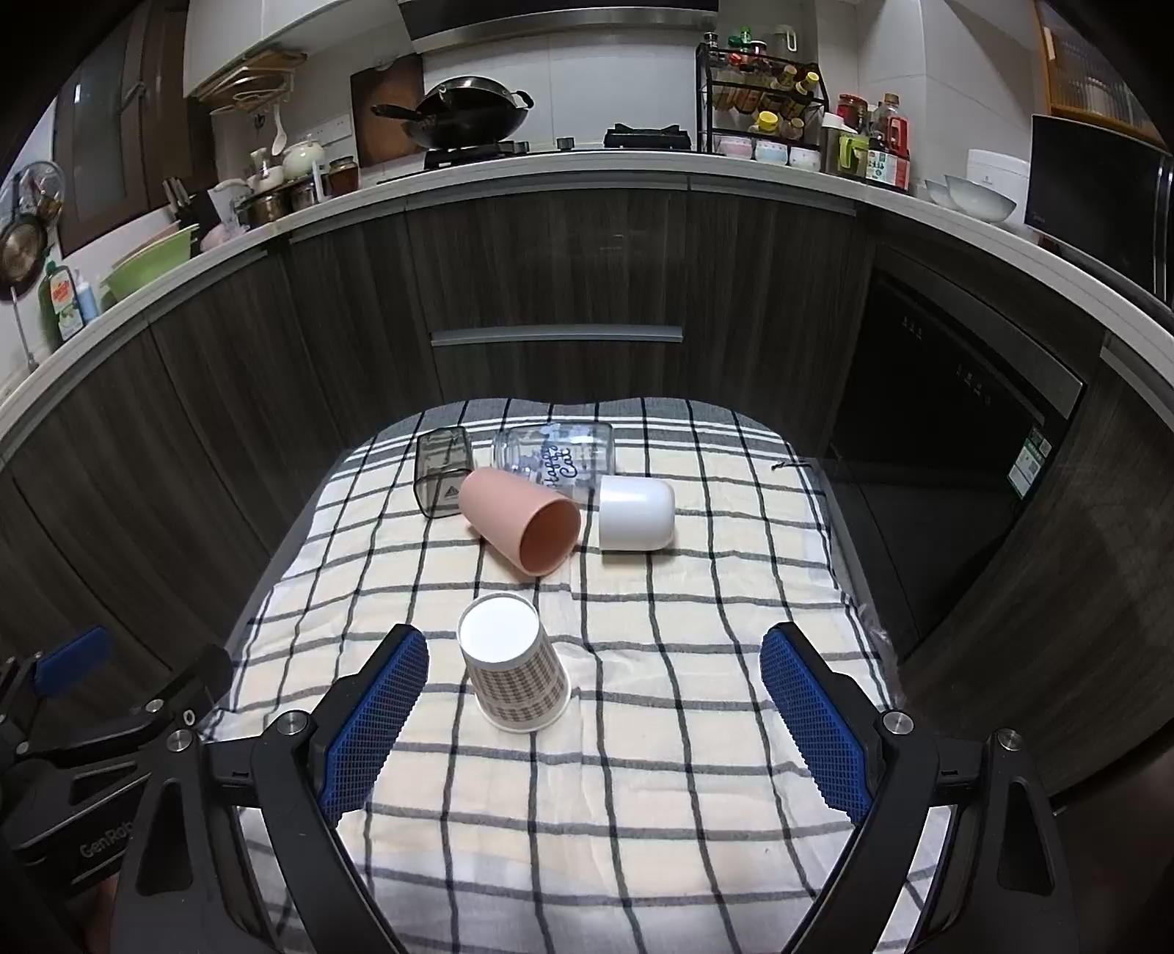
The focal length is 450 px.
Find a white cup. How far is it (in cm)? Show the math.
Position in the image: (637, 512)
Edges: (597, 514), (675, 514)
Size in the image = 675 − 597 = 78 px
Actual size ≈ 6.7 cm
Distance = focal length × actual size / size in the image = 450 × 6.7 / 78 = 38.7 cm
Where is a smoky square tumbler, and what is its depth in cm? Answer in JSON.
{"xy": [443, 474], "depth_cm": 43.3}
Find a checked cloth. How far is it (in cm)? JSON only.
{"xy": [660, 771], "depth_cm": 27.0}
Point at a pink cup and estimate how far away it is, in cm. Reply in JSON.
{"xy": [518, 529], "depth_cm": 36.2}
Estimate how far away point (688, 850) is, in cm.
22.6
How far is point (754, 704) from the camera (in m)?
0.302
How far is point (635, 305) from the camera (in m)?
0.913
